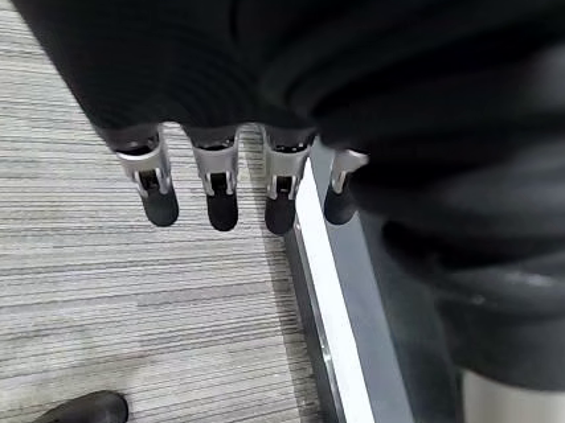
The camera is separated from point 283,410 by 0.62 metres.
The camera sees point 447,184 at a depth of 0.06 metres.
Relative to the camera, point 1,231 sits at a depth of 0.57 metres.
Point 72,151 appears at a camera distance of 0.66 metres.
